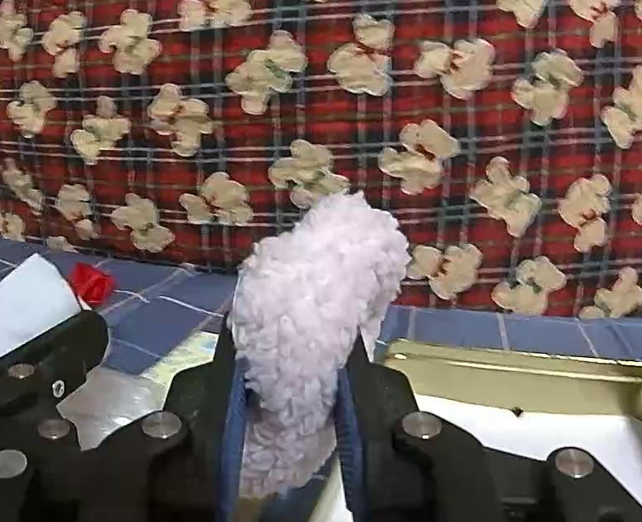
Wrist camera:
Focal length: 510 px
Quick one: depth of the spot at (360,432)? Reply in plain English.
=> 3.3 in.
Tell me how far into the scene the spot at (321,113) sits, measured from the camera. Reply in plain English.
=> Estimated at 18.8 in.
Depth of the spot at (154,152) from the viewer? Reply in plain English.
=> It's roughly 20.3 in from the lens.
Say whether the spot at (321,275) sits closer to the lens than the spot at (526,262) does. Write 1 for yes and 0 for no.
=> 1
